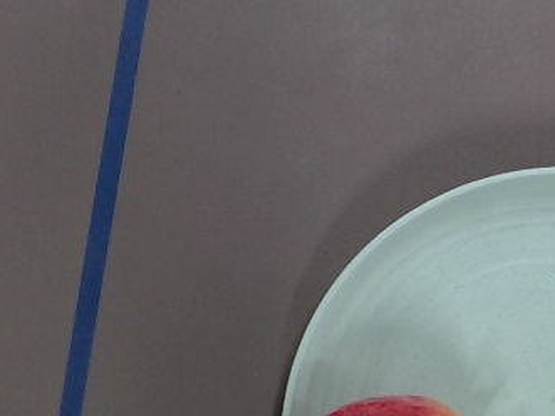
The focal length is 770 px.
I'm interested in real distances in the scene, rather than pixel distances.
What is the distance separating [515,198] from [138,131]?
16.6cm

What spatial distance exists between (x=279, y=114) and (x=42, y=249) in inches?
4.84

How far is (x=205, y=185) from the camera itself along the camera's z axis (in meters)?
0.346

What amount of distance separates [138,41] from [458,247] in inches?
6.61

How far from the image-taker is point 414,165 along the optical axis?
1.126ft

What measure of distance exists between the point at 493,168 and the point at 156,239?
0.499 feet

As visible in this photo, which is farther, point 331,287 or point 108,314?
point 108,314

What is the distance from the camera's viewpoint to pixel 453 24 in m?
0.342

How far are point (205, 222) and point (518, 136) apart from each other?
14.3 centimetres

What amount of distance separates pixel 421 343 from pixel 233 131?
123mm

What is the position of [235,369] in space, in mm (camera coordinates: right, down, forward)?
(-19, 72, 346)

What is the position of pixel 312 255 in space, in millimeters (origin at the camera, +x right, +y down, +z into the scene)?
(16, 21, 345)

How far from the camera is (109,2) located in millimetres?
346

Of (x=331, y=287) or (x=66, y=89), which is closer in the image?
(x=331, y=287)

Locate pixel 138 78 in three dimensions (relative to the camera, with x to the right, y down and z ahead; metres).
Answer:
(-0.063, -0.059, 0.346)

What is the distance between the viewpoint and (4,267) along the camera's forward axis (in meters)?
0.348

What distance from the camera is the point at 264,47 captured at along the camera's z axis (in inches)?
13.57

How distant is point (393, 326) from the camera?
0.334m

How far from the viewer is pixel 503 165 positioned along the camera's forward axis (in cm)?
34.2

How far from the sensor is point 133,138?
34.7cm
